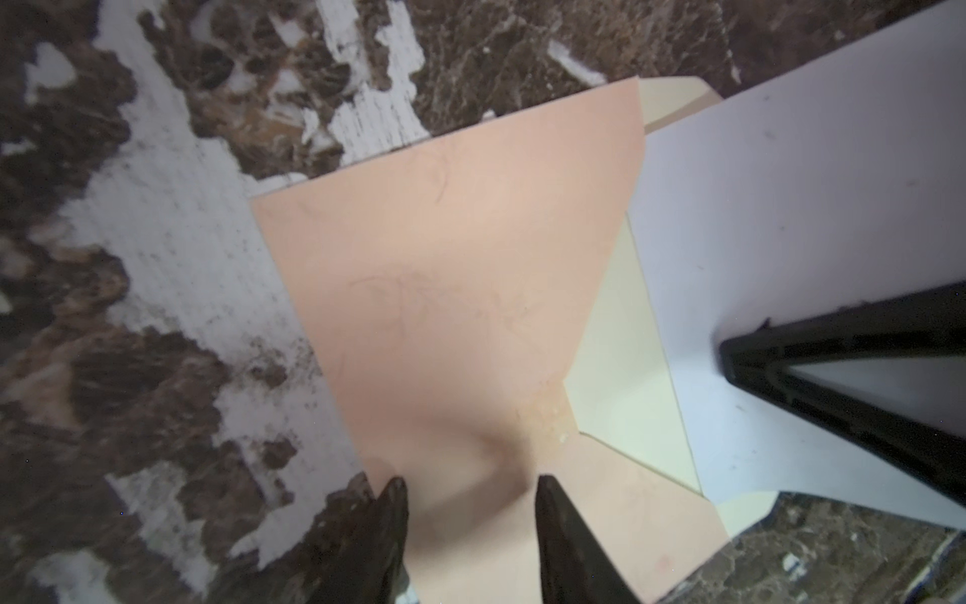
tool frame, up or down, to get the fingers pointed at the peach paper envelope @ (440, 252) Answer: up
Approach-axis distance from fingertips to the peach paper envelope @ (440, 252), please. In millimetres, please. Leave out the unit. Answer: 27
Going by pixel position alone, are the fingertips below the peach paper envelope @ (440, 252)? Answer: yes
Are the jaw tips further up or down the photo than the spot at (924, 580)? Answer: up
